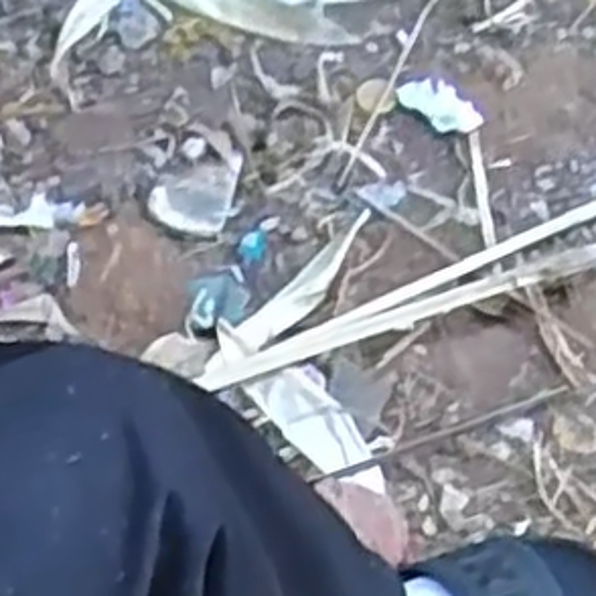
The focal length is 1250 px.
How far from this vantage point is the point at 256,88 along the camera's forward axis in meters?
1.17

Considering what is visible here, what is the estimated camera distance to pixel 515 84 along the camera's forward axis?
3.817 feet

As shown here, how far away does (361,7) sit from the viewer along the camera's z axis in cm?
122.8

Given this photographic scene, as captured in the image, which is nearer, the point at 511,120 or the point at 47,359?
the point at 47,359

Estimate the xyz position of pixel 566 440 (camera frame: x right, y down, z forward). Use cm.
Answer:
(20.7, 11.1, 97.1)

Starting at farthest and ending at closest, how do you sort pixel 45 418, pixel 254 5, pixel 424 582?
pixel 254 5, pixel 424 582, pixel 45 418

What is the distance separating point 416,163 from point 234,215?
17.3cm

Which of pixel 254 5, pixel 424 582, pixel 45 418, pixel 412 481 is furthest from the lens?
pixel 254 5

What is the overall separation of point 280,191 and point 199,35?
7.99 inches

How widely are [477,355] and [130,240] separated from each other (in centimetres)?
30.3

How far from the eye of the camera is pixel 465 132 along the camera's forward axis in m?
1.13

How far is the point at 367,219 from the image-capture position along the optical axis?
1.07 meters

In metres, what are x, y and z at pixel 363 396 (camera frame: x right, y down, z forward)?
(0.052, 0.078, 0.983)

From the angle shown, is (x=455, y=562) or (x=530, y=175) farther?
(x=530, y=175)

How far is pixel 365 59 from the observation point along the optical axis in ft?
3.90

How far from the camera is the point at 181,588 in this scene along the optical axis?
1.379ft

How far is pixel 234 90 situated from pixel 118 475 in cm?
79.4

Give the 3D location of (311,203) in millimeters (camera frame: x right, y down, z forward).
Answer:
(11, -80, 1085)

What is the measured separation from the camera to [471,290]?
100.1 centimetres

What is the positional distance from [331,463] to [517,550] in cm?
16.8

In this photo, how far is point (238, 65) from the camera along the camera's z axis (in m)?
1.18

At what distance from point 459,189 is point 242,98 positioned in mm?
215
